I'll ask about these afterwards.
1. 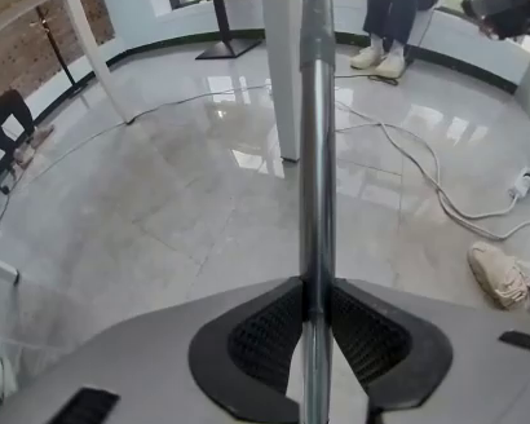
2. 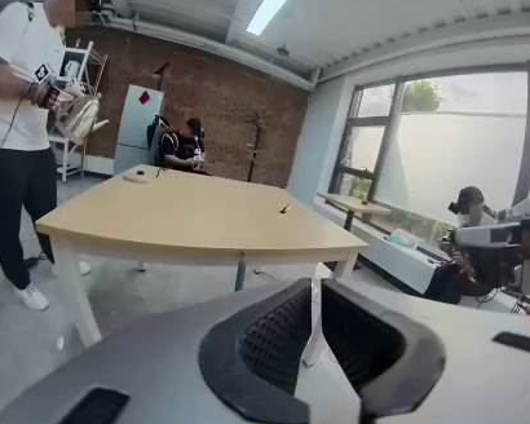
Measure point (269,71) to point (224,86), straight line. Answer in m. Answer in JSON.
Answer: {"answer_m": 0.811}
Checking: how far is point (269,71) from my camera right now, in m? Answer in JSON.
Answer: {"answer_m": 2.883}
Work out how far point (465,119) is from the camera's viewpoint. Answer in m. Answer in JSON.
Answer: {"answer_m": 1.144}
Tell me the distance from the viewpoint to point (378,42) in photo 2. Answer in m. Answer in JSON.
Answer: {"answer_m": 1.670}
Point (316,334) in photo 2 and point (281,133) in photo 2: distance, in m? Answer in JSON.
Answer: {"answer_m": 3.347}
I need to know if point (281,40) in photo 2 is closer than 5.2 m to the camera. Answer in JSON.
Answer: {"answer": true}
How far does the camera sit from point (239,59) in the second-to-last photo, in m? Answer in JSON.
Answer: {"answer_m": 1.026}
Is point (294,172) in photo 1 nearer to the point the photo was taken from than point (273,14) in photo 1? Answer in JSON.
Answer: {"answer": false}
